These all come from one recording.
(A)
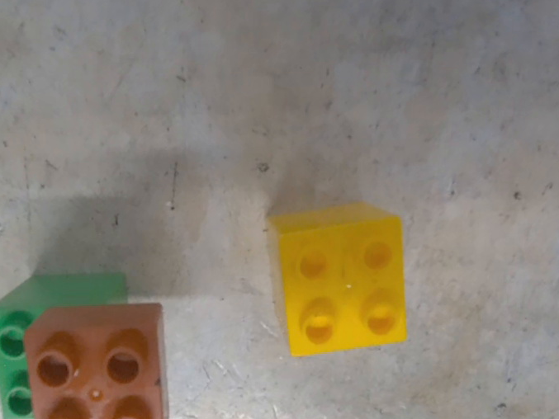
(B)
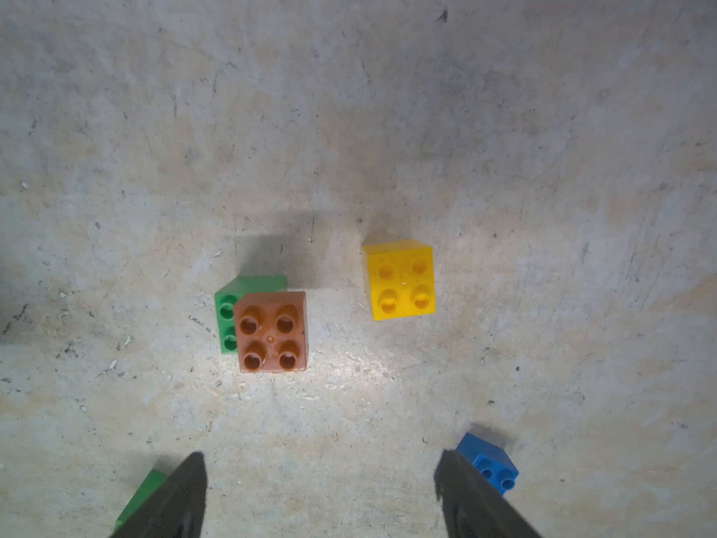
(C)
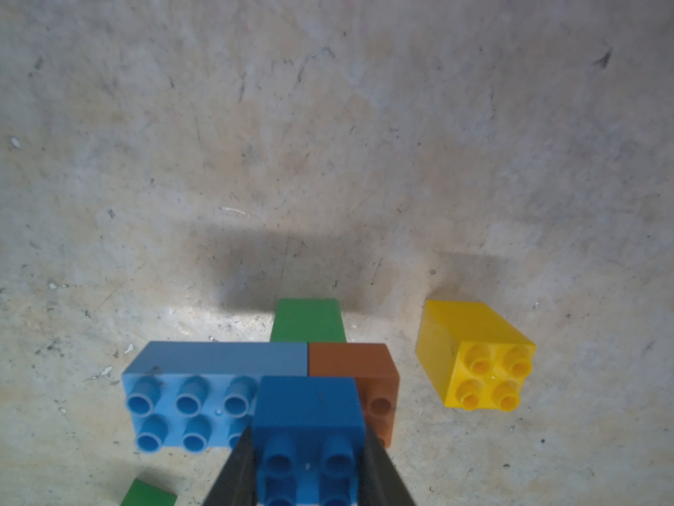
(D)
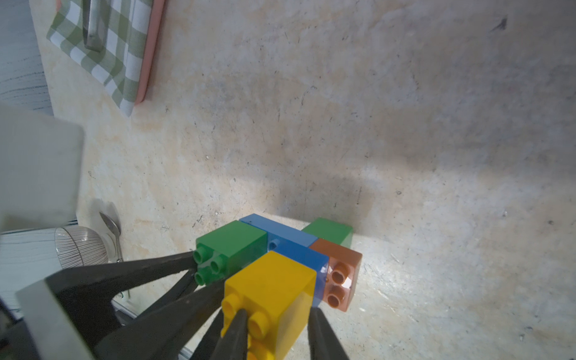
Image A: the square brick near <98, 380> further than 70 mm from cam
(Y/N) Y.
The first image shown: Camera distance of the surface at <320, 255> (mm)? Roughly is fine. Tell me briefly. Depth: 146 mm.
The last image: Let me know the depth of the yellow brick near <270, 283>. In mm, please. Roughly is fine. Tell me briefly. 92 mm or so.
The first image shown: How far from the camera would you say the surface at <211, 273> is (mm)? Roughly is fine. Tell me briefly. 183 mm from the camera.
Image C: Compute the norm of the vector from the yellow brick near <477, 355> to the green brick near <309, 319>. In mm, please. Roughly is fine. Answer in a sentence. It's about 71 mm.
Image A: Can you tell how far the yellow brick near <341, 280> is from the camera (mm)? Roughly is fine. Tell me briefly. Looks like 147 mm.
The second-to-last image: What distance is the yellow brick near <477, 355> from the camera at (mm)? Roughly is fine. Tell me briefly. Approximately 118 mm.
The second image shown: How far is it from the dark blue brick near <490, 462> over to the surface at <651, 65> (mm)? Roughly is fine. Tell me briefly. 228 mm
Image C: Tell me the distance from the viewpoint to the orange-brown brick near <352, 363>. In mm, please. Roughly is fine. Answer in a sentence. I'd say 106 mm.
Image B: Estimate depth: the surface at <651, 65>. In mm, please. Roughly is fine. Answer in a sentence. It's 181 mm away.
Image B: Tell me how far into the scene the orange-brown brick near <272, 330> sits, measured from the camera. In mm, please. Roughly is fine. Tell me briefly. 133 mm, roughly.
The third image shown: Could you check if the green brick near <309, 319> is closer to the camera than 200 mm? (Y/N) Y.
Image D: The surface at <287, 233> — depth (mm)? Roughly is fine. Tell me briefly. Maybe 140 mm.
